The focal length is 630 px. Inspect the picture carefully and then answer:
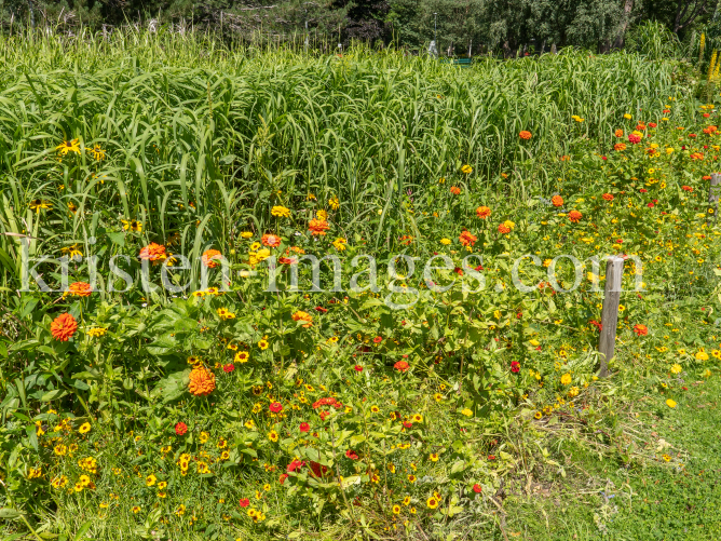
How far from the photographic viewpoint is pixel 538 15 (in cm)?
2196

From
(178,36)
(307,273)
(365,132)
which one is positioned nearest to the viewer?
(307,273)

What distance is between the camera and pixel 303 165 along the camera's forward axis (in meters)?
3.49

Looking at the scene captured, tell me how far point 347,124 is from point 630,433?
2.22 m

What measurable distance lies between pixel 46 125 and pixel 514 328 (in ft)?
7.54

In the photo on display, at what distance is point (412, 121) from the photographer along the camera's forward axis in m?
4.11

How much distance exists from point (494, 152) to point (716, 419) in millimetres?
2340

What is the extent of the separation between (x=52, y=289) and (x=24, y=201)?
0.50 meters

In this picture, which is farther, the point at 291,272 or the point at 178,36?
the point at 178,36

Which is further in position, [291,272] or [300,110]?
[300,110]

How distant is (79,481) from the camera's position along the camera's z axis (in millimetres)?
2001

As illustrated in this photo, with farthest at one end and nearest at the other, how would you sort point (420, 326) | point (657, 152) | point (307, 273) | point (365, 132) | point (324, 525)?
point (657, 152), point (365, 132), point (307, 273), point (420, 326), point (324, 525)

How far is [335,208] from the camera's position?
3.54 m

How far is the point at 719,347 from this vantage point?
3356mm

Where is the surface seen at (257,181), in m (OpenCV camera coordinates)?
(-0.52, -0.44, 3.13)

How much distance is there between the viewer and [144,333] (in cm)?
214

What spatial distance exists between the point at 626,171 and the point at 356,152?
1.81 meters

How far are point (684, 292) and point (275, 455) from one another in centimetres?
284

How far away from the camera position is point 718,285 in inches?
137

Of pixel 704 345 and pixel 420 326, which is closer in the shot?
pixel 420 326

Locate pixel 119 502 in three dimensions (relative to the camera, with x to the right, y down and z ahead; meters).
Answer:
(-0.80, 0.76, 2.02)

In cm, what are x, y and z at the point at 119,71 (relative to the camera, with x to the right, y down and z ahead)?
(-138, -113, 353)

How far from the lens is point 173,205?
9.23 ft
